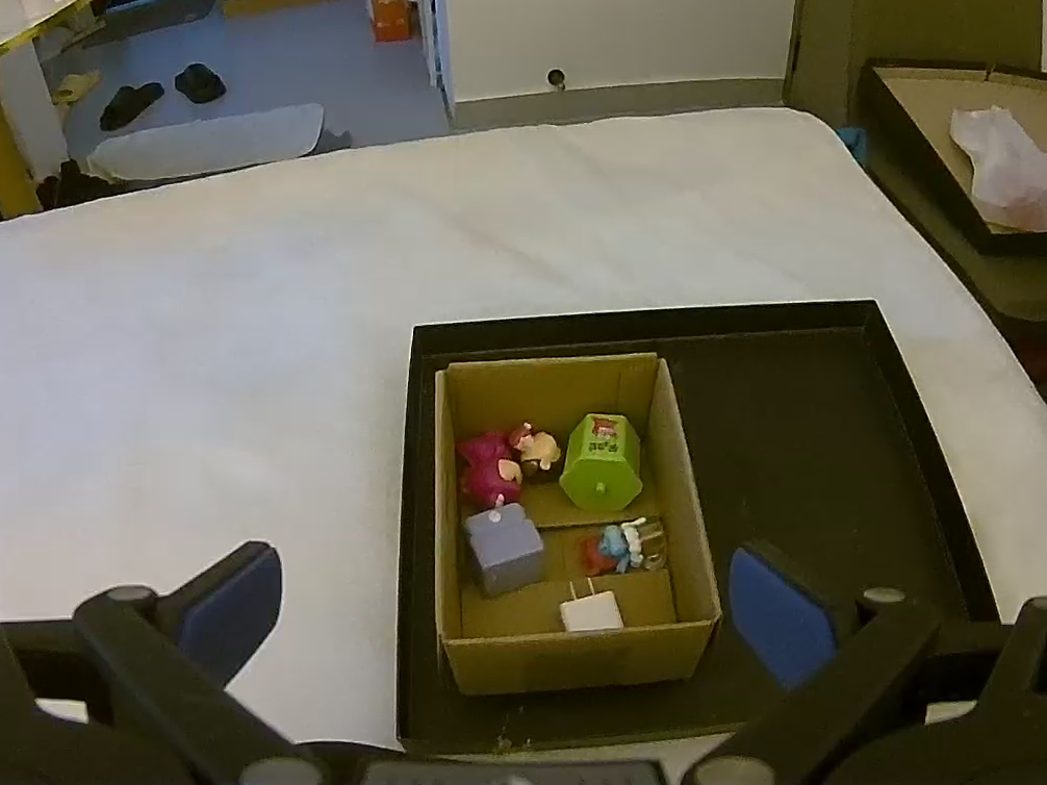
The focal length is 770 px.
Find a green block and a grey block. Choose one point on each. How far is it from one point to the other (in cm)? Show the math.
Green block: at (601, 464), depth ≈ 50.4 cm
Grey block: at (503, 535), depth ≈ 47.8 cm
Gap across the image ≈ 7.7 cm
Depth gap = 50.4 - 47.8 = 2.6 cm
Total distance = sqrt(gap across the image^2 + depth gap^2) = sqrt(7.7^2 + 2.6^2) = 8.1 cm
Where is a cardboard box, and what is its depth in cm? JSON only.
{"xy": [508, 643], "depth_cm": 38.0}
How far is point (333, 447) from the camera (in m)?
0.596
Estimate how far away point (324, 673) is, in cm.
46.5
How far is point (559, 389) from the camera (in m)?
0.526
